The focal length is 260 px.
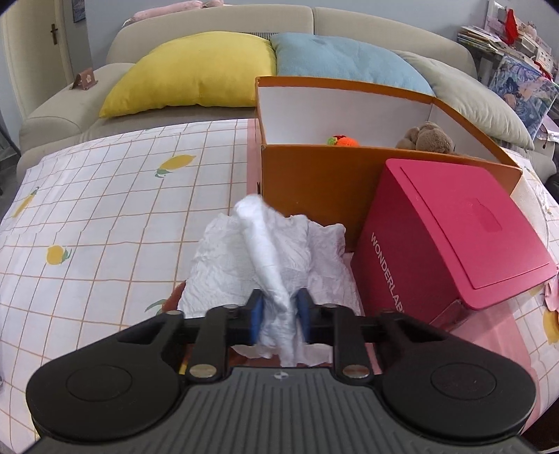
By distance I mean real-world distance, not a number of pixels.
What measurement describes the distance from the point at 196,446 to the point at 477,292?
0.13m

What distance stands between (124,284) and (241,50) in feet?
1.80

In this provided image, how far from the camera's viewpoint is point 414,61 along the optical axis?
0.59m

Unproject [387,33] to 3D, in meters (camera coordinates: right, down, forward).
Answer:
(0.508, -0.954, 0.886)

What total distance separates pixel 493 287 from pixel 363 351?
0.09 meters

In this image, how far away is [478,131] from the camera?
0.837ft

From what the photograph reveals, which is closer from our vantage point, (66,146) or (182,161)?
(182,161)

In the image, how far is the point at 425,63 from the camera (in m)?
0.57

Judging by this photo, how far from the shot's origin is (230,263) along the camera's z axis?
0.14 meters

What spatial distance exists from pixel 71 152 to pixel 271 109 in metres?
0.43

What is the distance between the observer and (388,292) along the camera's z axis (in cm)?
16.9

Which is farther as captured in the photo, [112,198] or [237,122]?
[237,122]

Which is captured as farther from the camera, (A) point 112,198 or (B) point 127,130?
(B) point 127,130

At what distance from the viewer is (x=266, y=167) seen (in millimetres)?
176

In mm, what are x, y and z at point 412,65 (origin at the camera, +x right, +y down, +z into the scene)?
(396, -507, 593)

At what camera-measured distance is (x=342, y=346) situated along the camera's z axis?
7.2 centimetres

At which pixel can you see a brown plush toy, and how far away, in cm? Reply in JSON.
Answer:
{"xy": [428, 138], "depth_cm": 24.4}

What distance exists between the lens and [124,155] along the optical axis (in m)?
0.37
